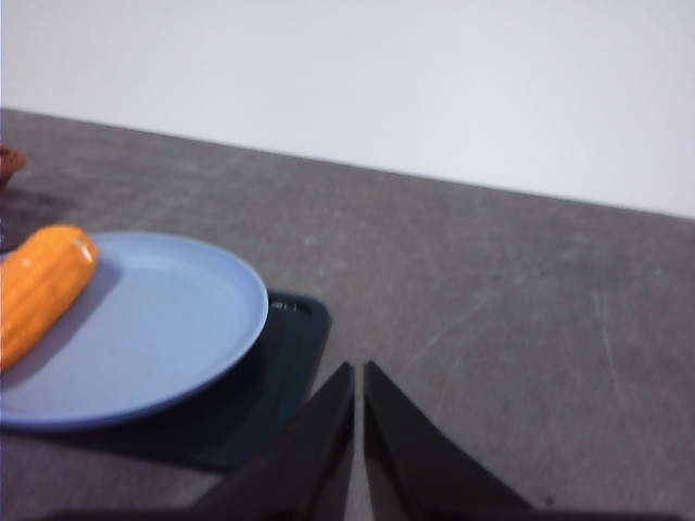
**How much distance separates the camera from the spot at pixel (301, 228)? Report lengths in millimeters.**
521mm.

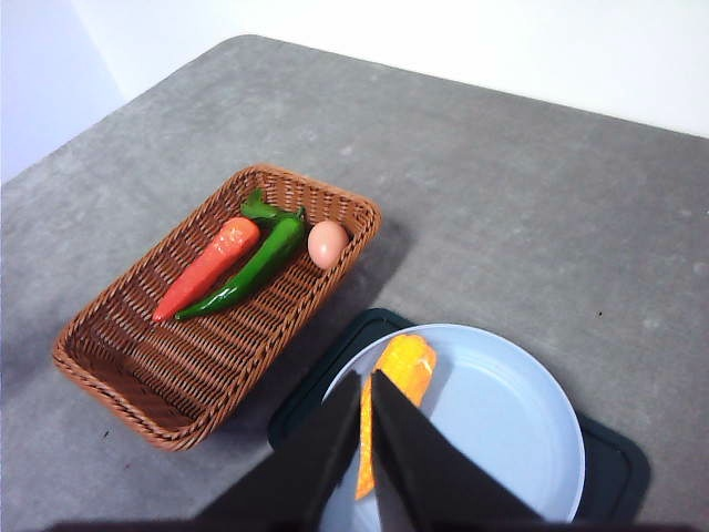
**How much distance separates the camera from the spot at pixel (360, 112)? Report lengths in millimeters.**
736mm.

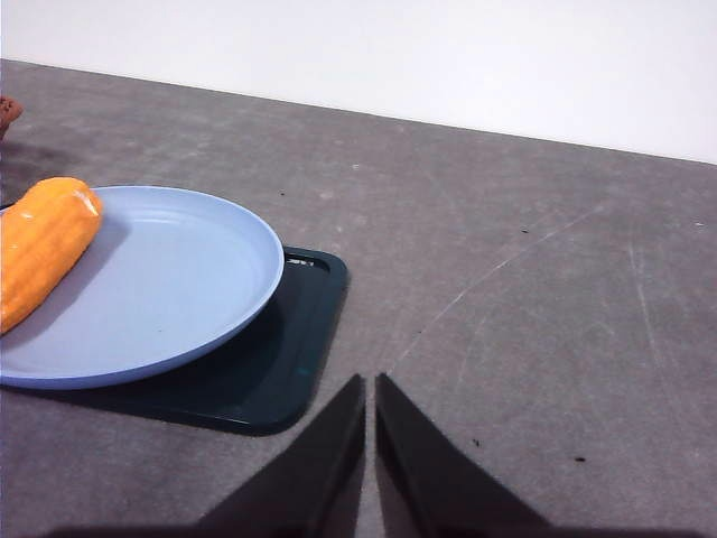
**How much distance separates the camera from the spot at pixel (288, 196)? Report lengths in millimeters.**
473mm.

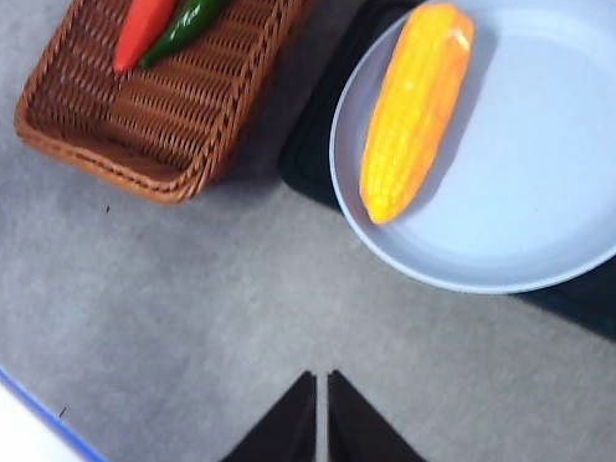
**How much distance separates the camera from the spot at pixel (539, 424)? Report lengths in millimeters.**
298mm.

